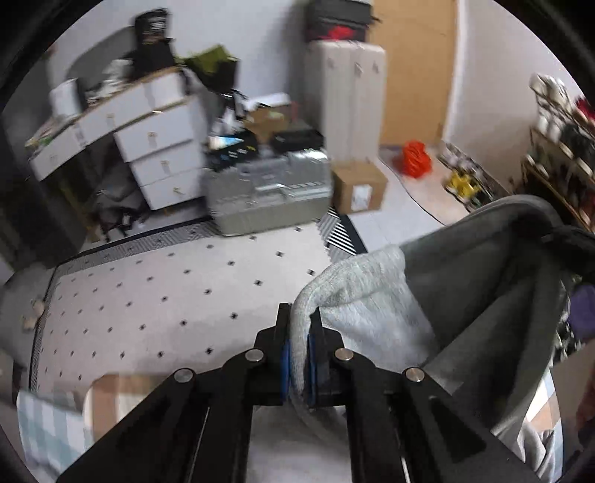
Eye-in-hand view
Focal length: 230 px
In this image, the spot at 177,197 is behind the spot at 276,117 by roughly 26.0 centimetres.
From the viewpoint of this photo, the spot at 452,129 is 136.0 centimetres away.
The spot at 171,93 lies at roughly 61.7 centimetres from the camera.
In the real scene, the spot at 171,93 and the spot at 195,129 are separated by 19.5 centimetres, point to point.
